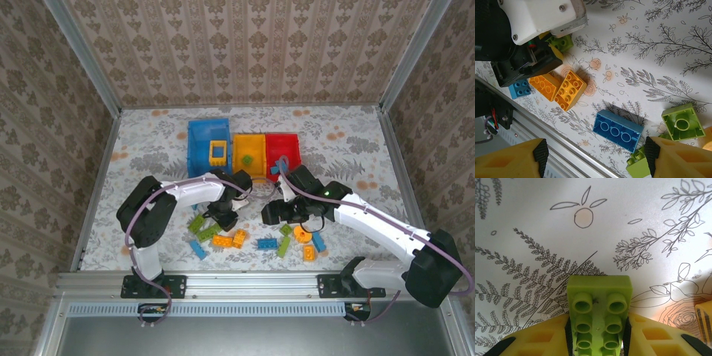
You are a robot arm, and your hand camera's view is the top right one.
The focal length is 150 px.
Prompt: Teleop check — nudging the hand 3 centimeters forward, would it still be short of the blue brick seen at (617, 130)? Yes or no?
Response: yes

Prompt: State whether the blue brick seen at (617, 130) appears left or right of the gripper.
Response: right

